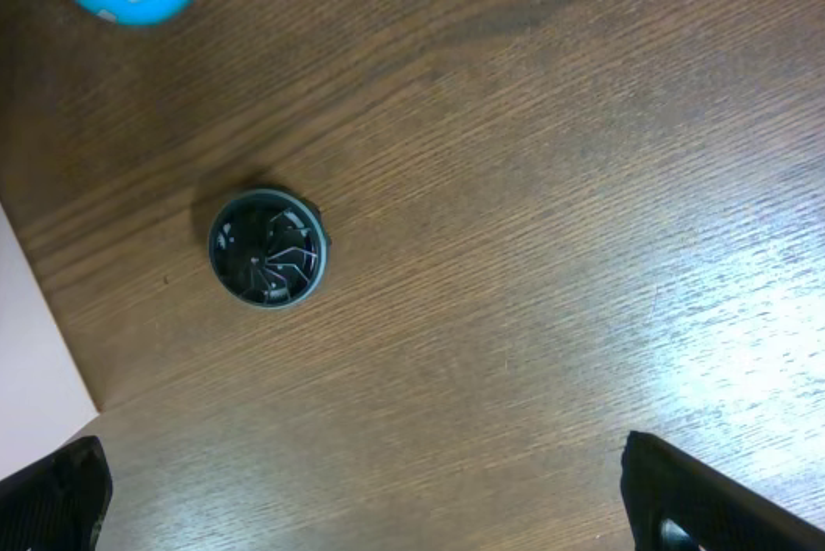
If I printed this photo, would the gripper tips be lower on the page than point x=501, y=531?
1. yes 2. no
2.

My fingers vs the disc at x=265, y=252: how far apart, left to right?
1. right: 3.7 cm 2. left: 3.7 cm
2.

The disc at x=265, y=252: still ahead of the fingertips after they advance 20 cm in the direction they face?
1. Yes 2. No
2.

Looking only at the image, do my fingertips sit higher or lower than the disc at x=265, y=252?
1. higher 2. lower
2.

